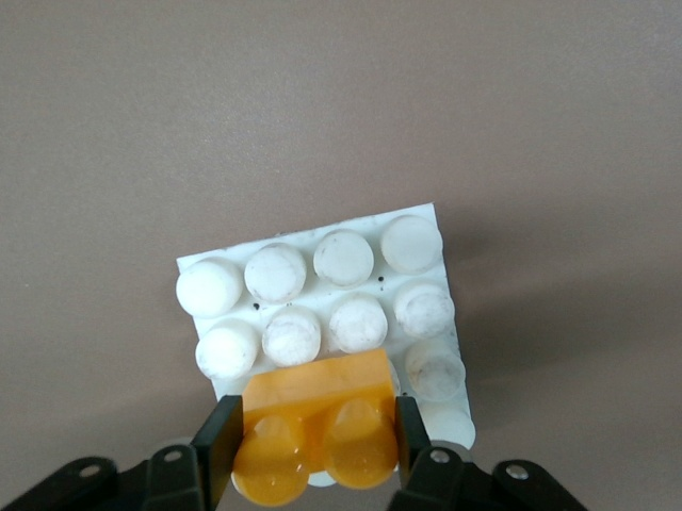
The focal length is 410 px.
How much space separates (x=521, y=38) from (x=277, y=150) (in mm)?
127

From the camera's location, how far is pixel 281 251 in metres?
0.189

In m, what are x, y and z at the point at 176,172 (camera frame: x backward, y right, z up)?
(-0.199, -0.081, 0.042)

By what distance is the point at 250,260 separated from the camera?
0.621ft

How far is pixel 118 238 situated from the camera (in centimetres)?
20.3

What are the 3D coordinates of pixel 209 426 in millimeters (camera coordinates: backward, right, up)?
(-132, -43, -53)

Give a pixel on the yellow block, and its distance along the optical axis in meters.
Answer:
(317, 427), 0.149 meters

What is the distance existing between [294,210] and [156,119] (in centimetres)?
7.8

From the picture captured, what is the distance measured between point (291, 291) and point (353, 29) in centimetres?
12.5

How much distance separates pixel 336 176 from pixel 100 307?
5.37 inches

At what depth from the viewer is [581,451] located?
23.1 centimetres

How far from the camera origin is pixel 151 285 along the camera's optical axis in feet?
0.681

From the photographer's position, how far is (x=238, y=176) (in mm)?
200

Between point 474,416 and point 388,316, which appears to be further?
point 474,416

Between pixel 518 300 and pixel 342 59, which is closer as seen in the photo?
pixel 342 59

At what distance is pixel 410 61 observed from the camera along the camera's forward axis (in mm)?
194

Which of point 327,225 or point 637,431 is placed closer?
point 327,225

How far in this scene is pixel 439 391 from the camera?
0.198 metres
